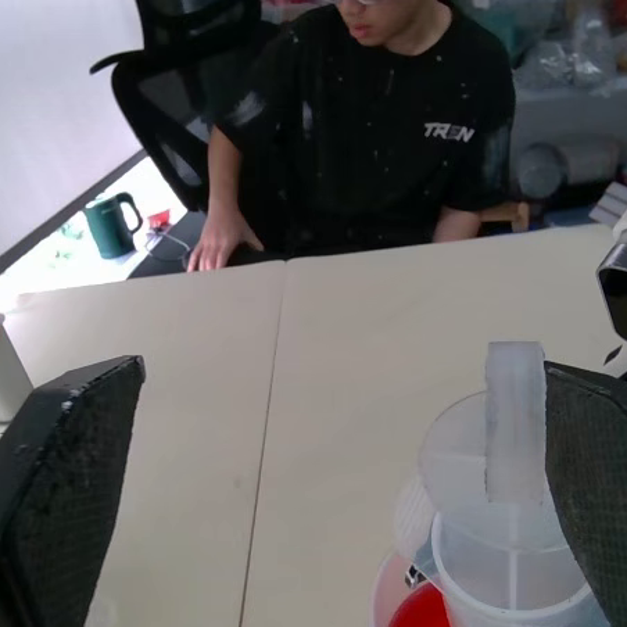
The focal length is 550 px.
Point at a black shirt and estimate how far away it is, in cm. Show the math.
Pixel: (376, 126)
Edge pixels: (219, 128), (509, 128)
Apparent size = 509 − 219 = 290 px
Real size ≈ 47.5 cm
Distance = focal length × real size ÷ apparent size = 550 × 47.5 ÷ 290 = 90.1 cm
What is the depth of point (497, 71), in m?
0.854
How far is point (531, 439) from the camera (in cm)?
9.4
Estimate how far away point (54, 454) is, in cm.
6.7
